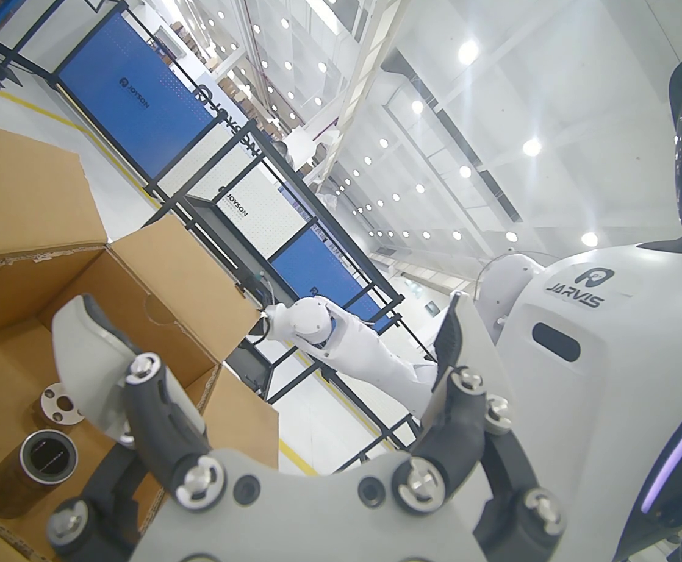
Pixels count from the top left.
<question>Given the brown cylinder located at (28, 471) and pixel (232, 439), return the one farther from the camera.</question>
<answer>pixel (232, 439)</answer>
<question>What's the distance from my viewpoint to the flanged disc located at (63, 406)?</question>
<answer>11.5 in</answer>
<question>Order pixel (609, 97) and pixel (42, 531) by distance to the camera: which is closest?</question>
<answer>pixel (42, 531)</answer>
